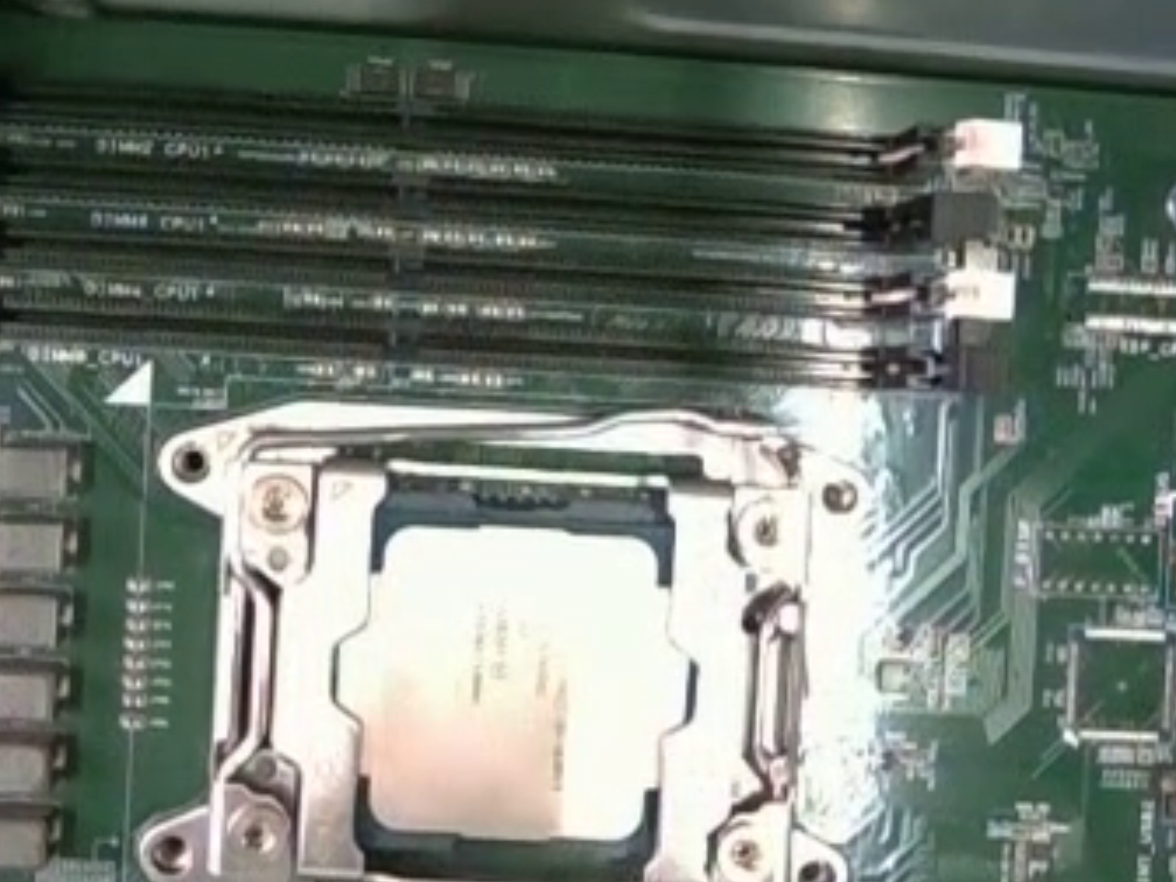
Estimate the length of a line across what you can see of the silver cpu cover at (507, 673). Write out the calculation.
True size: about 8.2 cm
Opposite edges: (217, 664), (798, 684)
Size in pixels = sqrt((798 - 217)^2 + (684 - 664)^2) = 581 px
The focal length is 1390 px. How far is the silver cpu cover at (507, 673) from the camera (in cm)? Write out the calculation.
Depth = focal length * true size / size in pixels = 1390 * 8.2 / 581 = 19.6 cm
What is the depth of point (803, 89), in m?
0.202
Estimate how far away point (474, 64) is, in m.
0.200
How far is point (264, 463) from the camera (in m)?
0.194
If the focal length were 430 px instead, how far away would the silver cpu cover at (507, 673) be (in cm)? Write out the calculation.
Depth = focal length * true size / size in pixels = 430 * 8.2 / 581 = 6.1 cm
